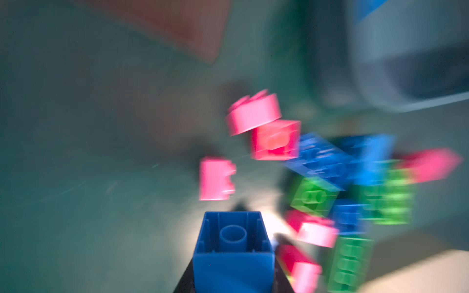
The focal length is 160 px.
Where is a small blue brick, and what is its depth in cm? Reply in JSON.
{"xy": [347, 212], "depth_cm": 18.5}
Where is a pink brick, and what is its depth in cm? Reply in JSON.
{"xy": [217, 169], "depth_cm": 14.1}
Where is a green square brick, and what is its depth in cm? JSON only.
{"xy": [311, 199], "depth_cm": 17.4}
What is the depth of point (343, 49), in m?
0.121
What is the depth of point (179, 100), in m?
0.155
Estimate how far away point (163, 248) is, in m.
0.167
